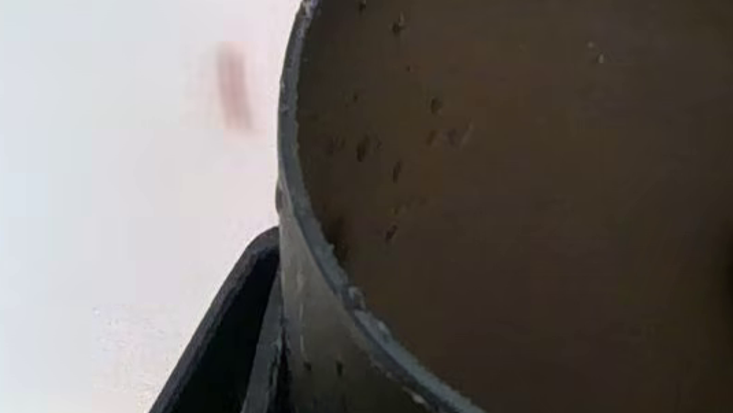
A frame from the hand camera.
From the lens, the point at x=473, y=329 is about 15.9 cm away.
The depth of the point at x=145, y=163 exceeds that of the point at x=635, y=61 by 11.5 cm.
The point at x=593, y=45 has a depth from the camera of 12.6 cm.
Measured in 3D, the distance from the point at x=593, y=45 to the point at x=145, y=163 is 14.5 cm.
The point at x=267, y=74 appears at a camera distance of 24.0 cm.
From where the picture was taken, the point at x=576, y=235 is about 14.5 cm away.
